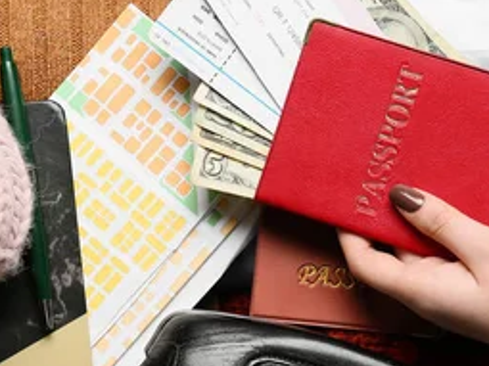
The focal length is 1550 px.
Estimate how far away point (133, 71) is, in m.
0.787
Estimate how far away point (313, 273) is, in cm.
76.9
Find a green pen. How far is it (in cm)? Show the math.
Position in the image: (37, 217)
Edge pixels: (6, 46), (52, 330)
Size in the image = √((52 − 6)² + (330 − 46)²) = 288 px
Actual size ≈ 14.0 cm
Depth = focal length × actual size / size in the image = 1550 × 14.0 / 288 = 75.3 cm
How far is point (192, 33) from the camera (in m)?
0.771
